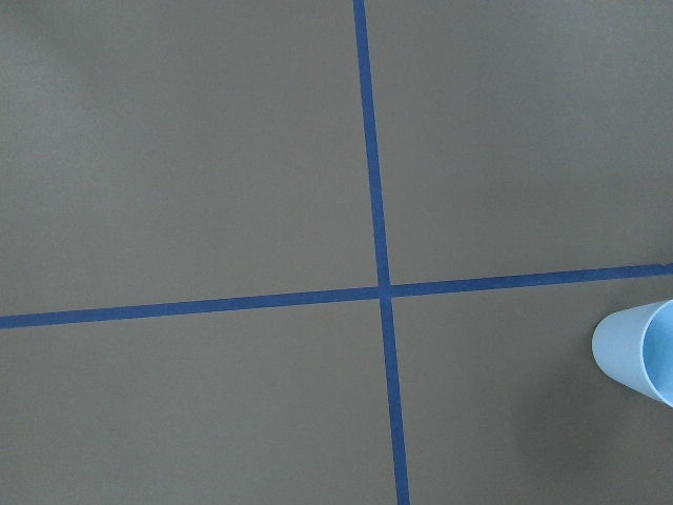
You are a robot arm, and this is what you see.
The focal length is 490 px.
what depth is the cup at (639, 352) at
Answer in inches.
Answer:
12.6 inches
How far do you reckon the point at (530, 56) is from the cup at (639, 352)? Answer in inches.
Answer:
10.3 inches
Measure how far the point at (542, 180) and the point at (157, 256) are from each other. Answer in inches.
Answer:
13.1 inches
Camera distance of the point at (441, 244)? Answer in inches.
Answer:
16.2 inches
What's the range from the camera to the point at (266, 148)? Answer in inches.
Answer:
16.4 inches
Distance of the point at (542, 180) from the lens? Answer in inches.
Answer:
16.4 inches
